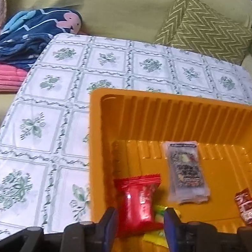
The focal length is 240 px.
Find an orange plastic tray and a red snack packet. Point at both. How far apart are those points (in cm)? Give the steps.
Orange plastic tray: pixel (180, 108), depth ≈ 31.0 cm
Red snack packet: pixel (140, 202), depth ≈ 23.6 cm
Offset across the image ≈ 12.0 cm
Depth offset = 31.0 − 23.6 = 7.4 cm
Total distance = √(offset across the image² + depth offset²) = √(12.0² + 7.4²) = 14.1 cm
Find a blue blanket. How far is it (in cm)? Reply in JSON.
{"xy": [35, 34], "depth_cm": 70.8}
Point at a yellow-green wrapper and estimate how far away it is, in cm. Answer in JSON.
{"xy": [157, 234], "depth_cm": 24.2}
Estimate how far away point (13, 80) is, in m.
0.769
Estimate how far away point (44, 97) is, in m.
0.342
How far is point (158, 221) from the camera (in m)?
0.239
